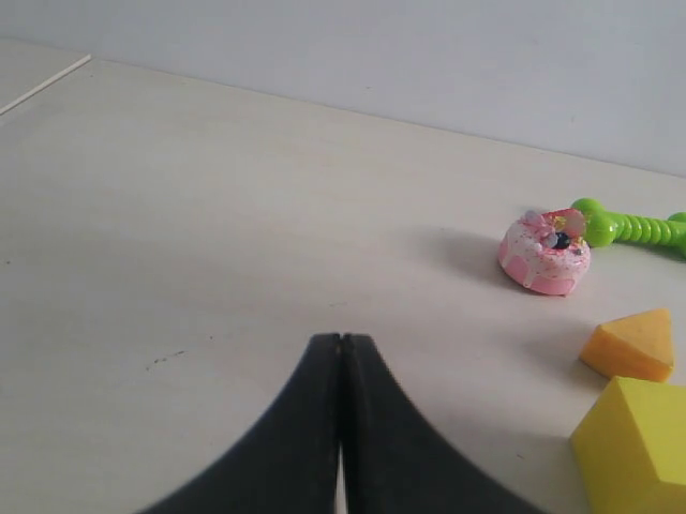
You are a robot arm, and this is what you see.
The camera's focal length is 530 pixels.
farther of pixel (444,404) and pixel (347,59): Pixel (347,59).
dist pixel (267,186) to pixel (444,404): 0.265 m.
pixel (267,186) or pixel (384,471) farther away: Pixel (267,186).
